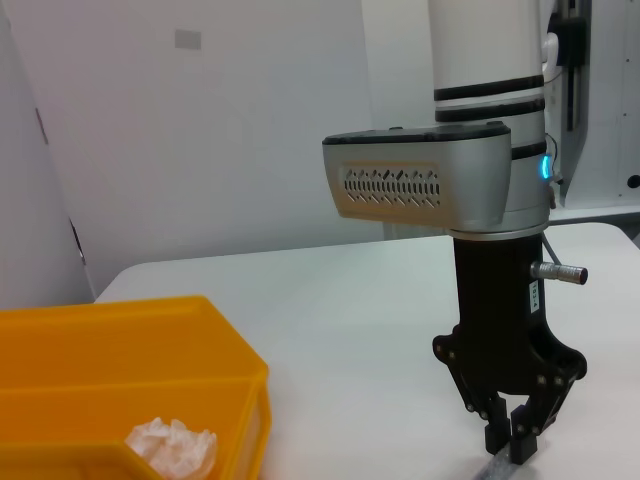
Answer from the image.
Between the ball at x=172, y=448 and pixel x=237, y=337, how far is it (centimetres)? Around 8cm.
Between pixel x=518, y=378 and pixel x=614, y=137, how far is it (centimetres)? Around 173cm.
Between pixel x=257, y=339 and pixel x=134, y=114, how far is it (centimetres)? Around 33cm.
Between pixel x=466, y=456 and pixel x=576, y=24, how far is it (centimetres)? Around 161cm.
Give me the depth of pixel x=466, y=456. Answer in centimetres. Around 40cm.
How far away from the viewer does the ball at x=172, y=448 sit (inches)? Around 15in.
